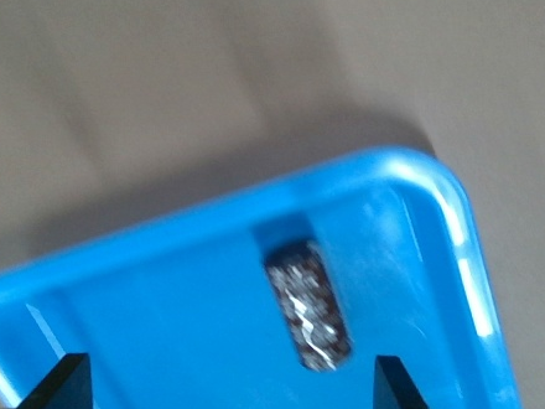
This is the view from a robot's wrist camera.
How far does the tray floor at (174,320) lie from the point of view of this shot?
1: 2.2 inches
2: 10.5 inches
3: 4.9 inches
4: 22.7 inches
2
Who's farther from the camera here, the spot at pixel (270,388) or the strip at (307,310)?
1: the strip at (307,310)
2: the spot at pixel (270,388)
2
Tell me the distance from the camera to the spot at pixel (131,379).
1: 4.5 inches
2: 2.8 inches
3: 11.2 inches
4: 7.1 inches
3
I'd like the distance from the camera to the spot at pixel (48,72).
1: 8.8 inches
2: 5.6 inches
1
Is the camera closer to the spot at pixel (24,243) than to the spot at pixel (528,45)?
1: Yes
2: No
2
